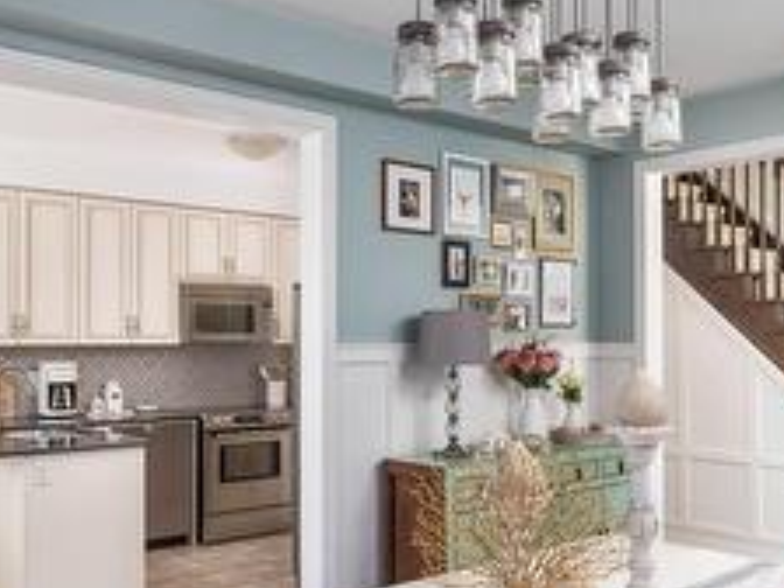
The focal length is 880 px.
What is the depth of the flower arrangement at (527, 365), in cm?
411.7
